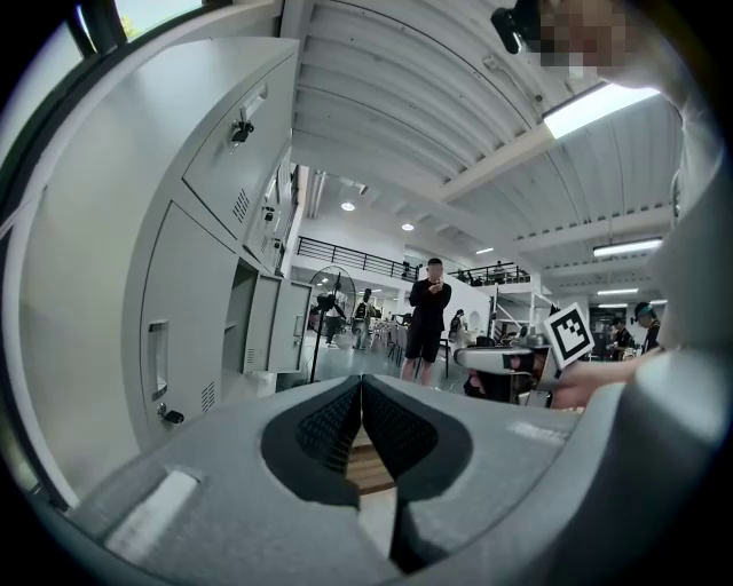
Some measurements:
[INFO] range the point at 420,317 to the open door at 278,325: 1.7 m.
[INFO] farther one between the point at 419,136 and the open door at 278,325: The point at 419,136.
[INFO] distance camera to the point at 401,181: 1.7 m.
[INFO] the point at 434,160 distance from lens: 1.5 m.
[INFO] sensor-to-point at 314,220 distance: 6.0 m.
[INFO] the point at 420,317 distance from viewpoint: 2.0 m.
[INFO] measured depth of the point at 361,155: 1.5 m.
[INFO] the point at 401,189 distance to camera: 1.7 m.
